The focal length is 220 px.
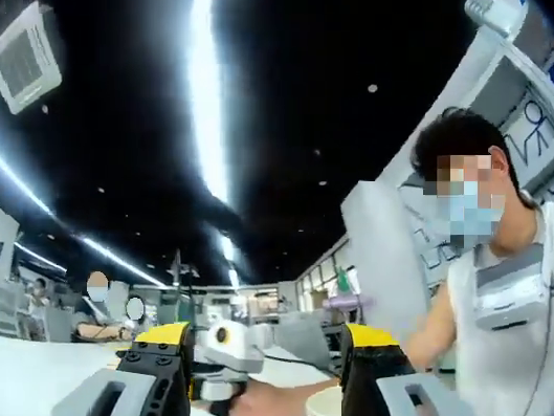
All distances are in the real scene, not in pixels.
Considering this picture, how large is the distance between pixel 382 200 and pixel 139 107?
2.99 m

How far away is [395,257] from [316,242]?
2.58m

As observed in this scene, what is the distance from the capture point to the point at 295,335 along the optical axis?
177.8 centimetres

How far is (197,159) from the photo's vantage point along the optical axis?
99.28 inches

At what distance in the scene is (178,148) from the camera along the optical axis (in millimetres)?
2322

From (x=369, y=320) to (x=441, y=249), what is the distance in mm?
1647

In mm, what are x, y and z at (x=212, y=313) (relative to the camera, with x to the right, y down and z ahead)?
(-1714, 2769, 5202)

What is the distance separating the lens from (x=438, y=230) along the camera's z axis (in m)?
1.46

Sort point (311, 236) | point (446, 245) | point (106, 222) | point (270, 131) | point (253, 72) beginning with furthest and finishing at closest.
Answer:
1. point (311, 236)
2. point (106, 222)
3. point (270, 131)
4. point (253, 72)
5. point (446, 245)

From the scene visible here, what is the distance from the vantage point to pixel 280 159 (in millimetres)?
2668

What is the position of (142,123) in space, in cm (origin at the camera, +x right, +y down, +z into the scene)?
(-140.5, -92.8, 192.1)

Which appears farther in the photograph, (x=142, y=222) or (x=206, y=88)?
(x=142, y=222)

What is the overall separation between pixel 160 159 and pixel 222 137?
85.0 cm

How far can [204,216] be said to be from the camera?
11.545 feet

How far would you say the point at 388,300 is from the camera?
2.28 meters

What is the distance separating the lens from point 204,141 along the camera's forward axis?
205.1 cm

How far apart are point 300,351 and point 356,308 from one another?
1.24 metres

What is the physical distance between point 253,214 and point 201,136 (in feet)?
6.09

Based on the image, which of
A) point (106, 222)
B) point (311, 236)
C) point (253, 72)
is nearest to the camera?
point (253, 72)

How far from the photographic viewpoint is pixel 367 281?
8.996ft

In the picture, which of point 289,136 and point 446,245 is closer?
point 446,245

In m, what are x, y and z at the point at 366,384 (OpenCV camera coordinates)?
(0.033, 0.063, 0.057)

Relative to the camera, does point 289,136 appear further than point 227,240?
No
